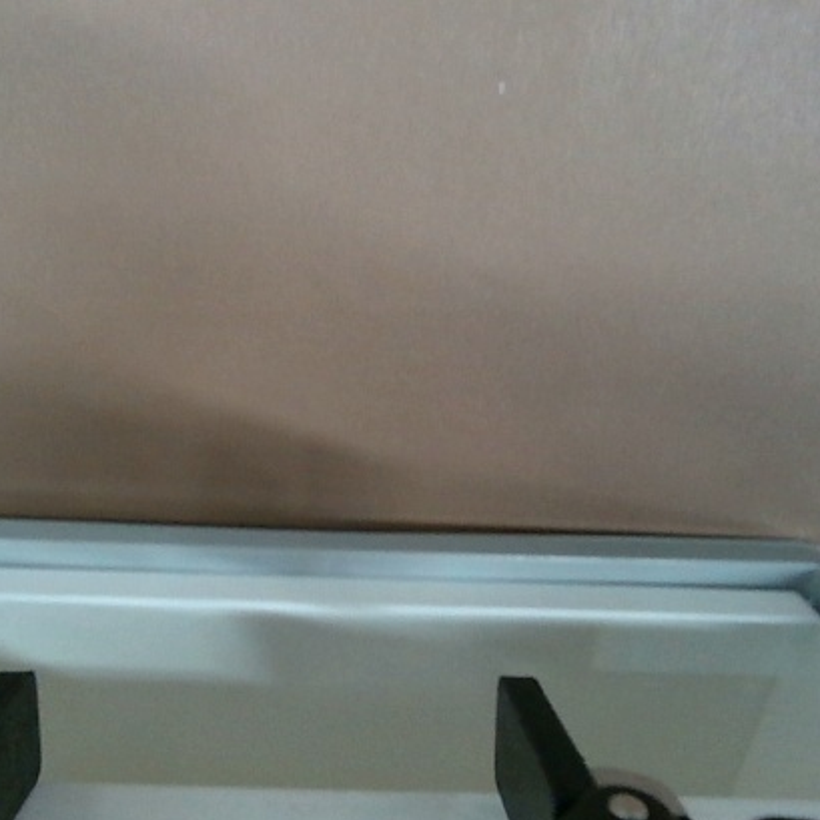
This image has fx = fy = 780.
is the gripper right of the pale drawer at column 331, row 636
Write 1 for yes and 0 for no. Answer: 0
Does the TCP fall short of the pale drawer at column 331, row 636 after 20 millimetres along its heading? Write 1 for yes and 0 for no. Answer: 1
